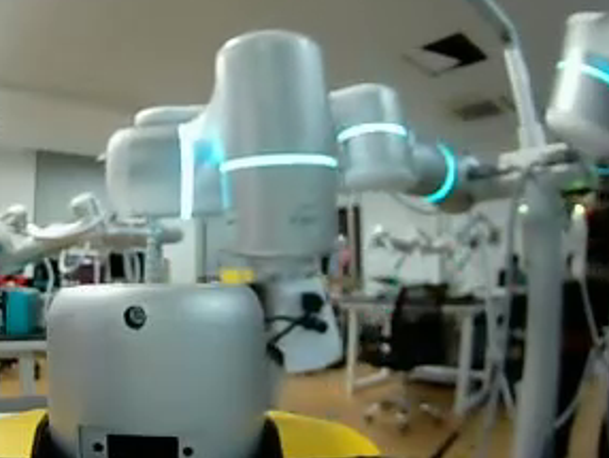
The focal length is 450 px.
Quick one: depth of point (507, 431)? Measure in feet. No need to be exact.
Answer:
roughly 8 feet
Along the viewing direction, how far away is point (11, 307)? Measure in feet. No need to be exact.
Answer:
roughly 4 feet
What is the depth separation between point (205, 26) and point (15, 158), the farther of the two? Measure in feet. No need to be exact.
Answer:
roughly 5 feet
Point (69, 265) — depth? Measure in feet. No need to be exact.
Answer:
roughly 15 feet
